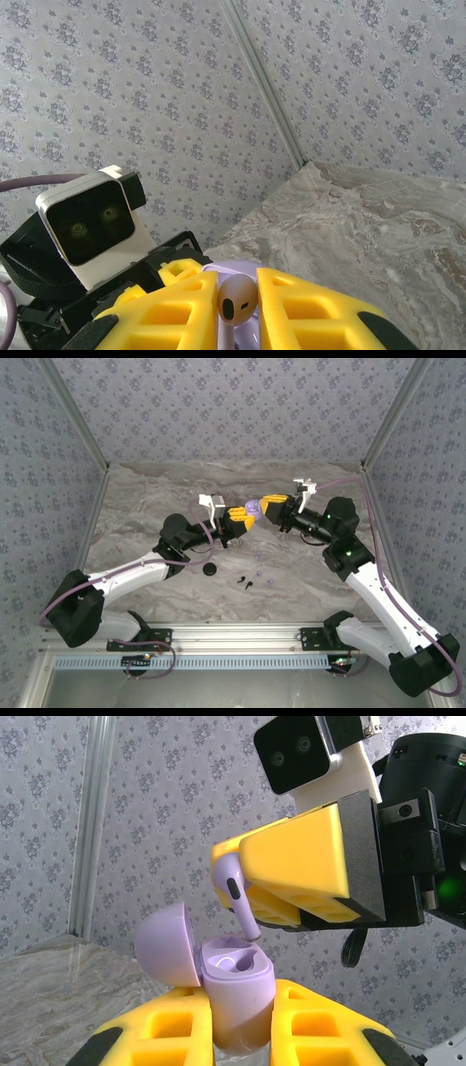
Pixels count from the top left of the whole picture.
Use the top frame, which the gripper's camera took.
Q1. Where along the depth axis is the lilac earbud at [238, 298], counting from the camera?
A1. Roughly 8.1 cm

